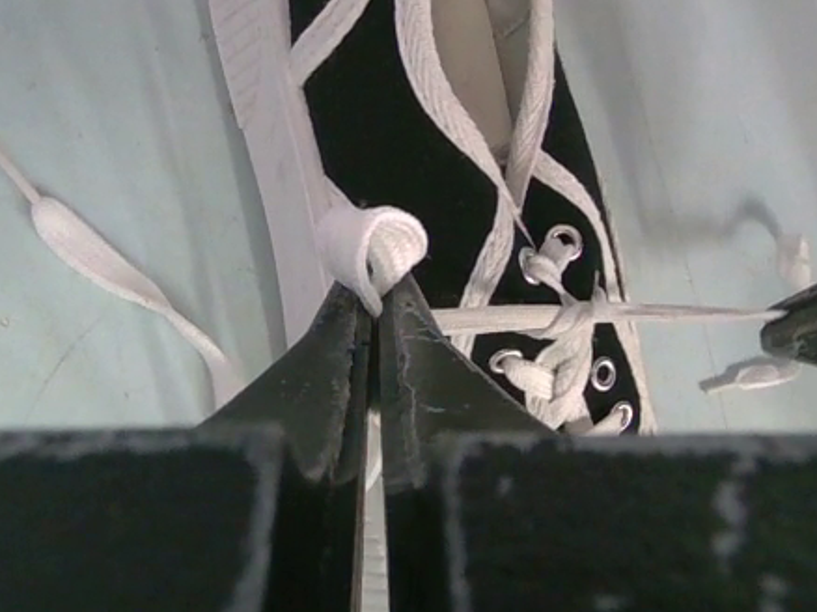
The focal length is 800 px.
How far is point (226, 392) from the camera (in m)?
0.205
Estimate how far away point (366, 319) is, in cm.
11.7
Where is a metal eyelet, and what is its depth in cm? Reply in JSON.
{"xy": [601, 381], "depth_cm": 20.8}
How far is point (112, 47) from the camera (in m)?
0.206
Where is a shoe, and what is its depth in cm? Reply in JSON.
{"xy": [381, 13], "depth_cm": 17.3}
